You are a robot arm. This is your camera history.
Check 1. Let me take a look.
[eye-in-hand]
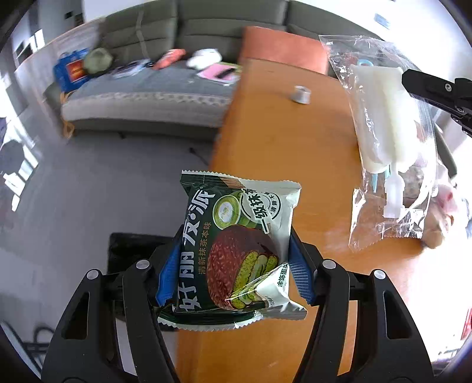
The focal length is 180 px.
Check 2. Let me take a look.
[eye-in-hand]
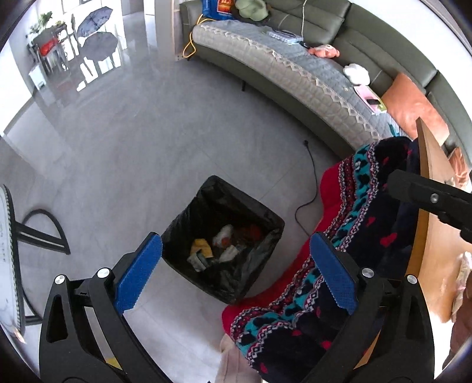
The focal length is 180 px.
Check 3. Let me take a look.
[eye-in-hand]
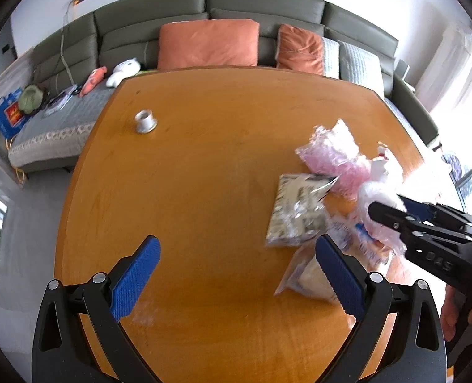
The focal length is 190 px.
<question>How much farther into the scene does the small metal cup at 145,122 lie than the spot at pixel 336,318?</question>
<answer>roughly 0.097 m</answer>
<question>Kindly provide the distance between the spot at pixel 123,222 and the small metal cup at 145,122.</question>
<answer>roughly 0.153 m</answer>
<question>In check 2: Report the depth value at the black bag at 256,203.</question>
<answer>roughly 0.617 m</answer>
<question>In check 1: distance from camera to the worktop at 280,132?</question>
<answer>roughly 0.247 m</answer>
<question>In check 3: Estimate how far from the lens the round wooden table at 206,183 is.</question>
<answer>roughly 0.229 m</answer>
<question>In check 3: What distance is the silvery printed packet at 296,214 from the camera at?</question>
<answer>roughly 0.173 m</answer>
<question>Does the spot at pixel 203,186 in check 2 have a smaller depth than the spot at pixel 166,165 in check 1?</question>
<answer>yep</answer>
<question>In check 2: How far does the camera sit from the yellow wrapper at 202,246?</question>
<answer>roughly 0.696 m</answer>
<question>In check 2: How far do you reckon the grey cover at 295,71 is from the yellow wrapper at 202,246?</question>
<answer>roughly 0.900 m</answer>
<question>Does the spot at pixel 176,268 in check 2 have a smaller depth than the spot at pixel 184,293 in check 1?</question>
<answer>nope</answer>
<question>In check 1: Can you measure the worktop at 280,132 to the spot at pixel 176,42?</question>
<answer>roughly 1.275 m</answer>
